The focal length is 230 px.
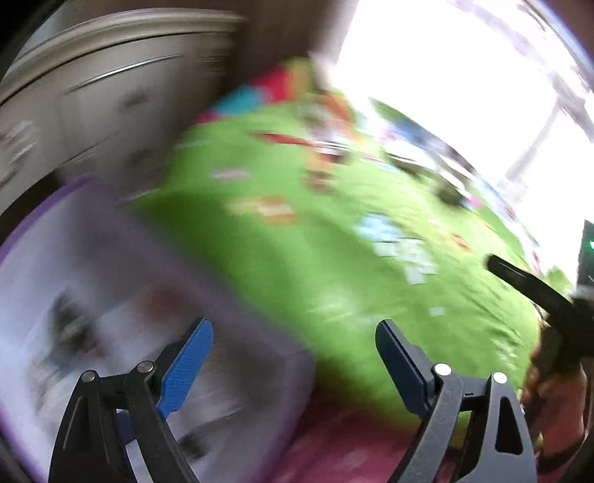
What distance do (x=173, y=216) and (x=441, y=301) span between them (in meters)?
0.273

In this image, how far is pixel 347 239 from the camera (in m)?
0.214

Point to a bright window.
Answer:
(463, 74)

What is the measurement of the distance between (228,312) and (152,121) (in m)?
0.375

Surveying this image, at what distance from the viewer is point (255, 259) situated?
160mm

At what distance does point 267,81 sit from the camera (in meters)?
0.242

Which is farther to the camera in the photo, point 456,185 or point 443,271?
point 456,185

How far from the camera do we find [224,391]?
124 mm

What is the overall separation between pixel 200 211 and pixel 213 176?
0.036 metres

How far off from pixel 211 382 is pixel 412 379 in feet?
0.394

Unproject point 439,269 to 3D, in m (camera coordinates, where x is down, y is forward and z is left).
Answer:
(0.016, 0.237, -0.178)

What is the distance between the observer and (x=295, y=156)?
261 mm

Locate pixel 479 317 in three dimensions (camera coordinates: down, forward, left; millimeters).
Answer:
(78, 210, -234)

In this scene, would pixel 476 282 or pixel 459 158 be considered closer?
pixel 476 282

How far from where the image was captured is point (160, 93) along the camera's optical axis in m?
0.273

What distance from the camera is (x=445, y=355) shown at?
167mm

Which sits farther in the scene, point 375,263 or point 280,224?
point 375,263

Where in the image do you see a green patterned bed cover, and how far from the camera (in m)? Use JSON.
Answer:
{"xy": [316, 242], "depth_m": 0.199}

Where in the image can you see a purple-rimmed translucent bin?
(111, 282)

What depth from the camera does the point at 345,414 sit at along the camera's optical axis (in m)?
0.133
